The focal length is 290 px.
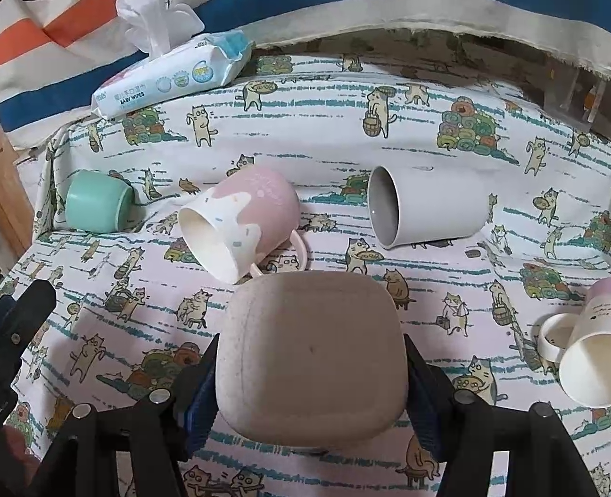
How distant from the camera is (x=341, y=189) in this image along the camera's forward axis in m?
0.336

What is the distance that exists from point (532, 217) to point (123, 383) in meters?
0.484

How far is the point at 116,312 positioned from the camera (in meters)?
0.240

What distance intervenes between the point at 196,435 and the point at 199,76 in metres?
0.322

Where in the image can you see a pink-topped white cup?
(600, 355)

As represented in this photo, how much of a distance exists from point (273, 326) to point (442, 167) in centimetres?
24.8

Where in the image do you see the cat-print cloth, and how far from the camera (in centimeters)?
(454,133), 25.6 centimeters

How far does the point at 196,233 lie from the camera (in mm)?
268

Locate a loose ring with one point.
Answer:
[558, 336]

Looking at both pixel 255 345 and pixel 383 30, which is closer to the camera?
pixel 255 345

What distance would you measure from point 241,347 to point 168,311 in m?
0.188

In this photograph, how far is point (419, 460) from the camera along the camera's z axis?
0.438 feet

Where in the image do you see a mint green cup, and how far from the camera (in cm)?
(98,202), 32.7 cm

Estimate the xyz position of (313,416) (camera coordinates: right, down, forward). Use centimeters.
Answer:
(0.2, 4.9, 7.4)

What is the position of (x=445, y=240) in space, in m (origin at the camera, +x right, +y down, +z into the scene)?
(0.152, -0.011, 0.291)

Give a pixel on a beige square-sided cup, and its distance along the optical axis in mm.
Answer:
(313, 355), 85 mm

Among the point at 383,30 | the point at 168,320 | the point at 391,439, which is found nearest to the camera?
the point at 391,439

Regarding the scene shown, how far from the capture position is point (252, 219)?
0.228 metres

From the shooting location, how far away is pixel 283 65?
0.332 m

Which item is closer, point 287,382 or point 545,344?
point 287,382

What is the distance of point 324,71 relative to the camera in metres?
0.312

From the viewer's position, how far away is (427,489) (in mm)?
118
